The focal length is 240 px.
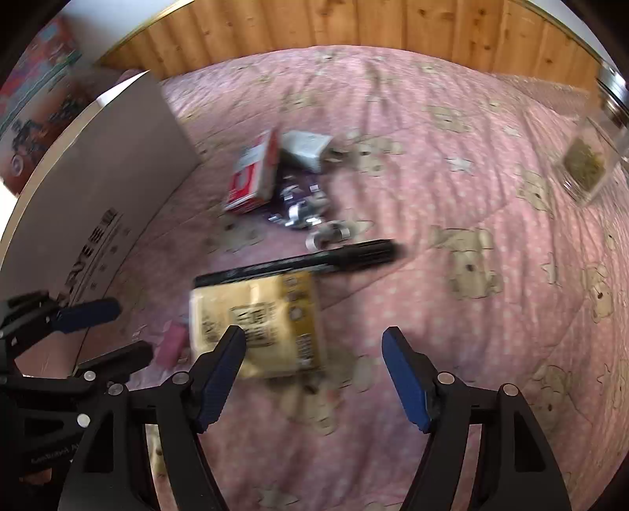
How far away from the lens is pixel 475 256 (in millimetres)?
141

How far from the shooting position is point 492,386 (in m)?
0.106

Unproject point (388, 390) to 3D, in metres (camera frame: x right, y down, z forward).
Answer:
(0.042, 0.069, 0.118)

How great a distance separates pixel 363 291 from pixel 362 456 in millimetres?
101

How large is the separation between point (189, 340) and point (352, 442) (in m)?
0.119

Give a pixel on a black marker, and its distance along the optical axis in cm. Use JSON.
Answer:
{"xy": [298, 262], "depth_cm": 14.5}

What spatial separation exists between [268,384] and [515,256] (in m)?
0.194

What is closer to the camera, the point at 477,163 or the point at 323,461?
the point at 323,461

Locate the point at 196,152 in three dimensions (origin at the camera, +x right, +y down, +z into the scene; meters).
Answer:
(-0.122, -0.118, 0.210)

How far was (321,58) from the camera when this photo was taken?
30.9 centimetres

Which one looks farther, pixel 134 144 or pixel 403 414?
pixel 134 144

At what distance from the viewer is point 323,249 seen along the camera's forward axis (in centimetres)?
15.8

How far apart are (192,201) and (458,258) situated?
22.2cm

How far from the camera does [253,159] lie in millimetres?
166

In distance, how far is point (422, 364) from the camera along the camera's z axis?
81 millimetres

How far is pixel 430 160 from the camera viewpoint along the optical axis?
7.10 inches

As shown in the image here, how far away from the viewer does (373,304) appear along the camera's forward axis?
0.140 meters

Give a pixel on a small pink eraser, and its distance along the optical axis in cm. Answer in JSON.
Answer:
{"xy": [171, 342], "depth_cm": 13.0}

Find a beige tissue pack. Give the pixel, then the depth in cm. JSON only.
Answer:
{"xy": [255, 314], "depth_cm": 12.0}

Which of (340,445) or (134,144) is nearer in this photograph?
(340,445)
